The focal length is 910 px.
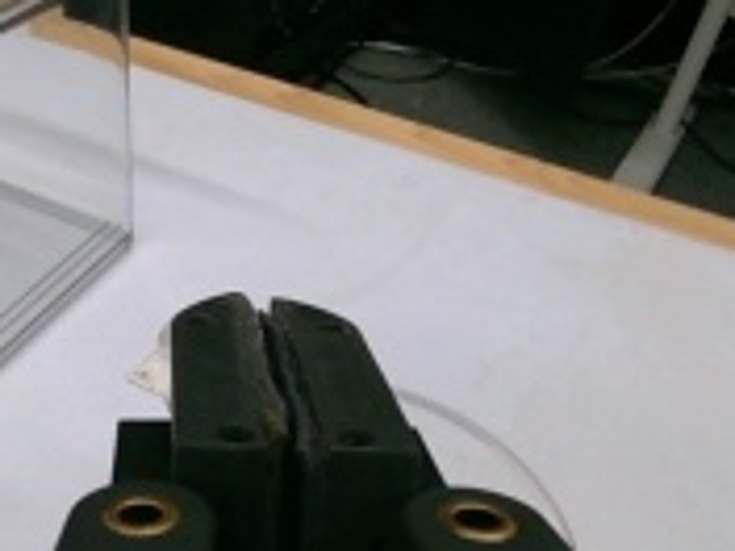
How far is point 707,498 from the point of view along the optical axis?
285 mm

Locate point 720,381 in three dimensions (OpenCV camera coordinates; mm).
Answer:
(114, 36, 327)

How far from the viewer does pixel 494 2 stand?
181.0cm

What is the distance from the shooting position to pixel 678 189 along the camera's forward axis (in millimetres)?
1755

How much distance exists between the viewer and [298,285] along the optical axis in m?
0.33

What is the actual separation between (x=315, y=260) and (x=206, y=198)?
5.6 cm

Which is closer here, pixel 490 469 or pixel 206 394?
pixel 206 394

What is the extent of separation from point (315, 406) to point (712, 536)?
0.22 meters

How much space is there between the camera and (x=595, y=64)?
1.93 meters

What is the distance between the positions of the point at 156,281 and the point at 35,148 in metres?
0.08

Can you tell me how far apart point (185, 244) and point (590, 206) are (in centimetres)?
16.8

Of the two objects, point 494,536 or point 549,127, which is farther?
point 549,127

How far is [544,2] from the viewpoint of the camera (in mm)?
1713

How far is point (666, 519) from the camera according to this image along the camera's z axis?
0.904ft

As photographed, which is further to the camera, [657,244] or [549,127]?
[549,127]

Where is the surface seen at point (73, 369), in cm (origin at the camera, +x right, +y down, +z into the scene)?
(-9.5, 3.0, 28.2)

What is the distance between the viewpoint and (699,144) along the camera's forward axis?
1.89m
